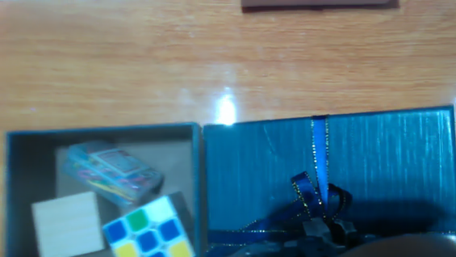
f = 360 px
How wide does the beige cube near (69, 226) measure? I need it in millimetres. 51 mm
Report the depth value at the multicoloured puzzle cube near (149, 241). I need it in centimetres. 29.2 cm
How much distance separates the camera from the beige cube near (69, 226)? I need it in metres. 0.296 m
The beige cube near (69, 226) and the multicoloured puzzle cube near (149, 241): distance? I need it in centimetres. 6.7 cm
